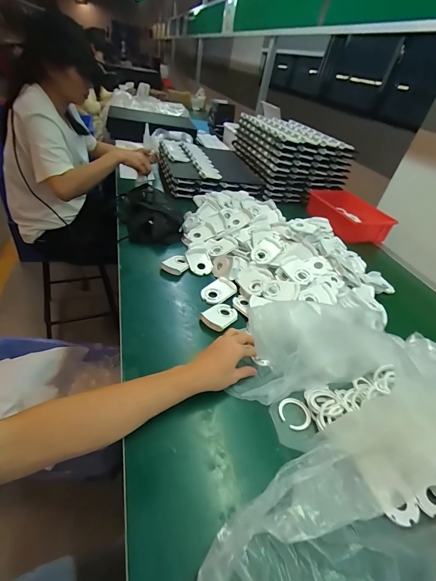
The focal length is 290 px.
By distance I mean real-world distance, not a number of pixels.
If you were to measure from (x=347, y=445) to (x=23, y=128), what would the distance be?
3.816 feet

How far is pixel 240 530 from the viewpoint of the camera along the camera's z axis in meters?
0.326

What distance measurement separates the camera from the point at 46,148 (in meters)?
0.889

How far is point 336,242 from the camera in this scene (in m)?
0.829

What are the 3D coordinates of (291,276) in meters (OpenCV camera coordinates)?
(0.176, -0.033, 0.685)

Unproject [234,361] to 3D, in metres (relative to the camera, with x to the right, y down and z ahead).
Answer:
(0.027, 0.117, 0.473)

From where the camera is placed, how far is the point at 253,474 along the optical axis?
48.5 cm

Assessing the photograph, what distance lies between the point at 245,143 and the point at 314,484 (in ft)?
4.677

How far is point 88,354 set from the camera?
119.7 cm

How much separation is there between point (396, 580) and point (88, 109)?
2819 mm

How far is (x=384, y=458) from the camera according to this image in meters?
0.392

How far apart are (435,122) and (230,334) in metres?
1.479

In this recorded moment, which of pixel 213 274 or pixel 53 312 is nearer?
pixel 213 274

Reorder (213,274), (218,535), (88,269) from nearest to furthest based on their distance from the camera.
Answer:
(218,535) → (213,274) → (88,269)

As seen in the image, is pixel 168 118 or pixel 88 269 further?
pixel 168 118

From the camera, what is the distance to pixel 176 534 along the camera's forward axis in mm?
328

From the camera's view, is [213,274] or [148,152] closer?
[213,274]

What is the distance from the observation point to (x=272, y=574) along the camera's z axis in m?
0.307

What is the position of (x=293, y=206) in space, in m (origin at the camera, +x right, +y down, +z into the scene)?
(0.347, -0.385, 1.315)

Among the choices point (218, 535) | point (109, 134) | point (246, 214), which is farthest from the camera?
point (109, 134)

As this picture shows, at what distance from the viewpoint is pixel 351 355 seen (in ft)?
1.596

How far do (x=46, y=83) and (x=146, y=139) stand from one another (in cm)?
60.1

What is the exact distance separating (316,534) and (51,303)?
1862 millimetres
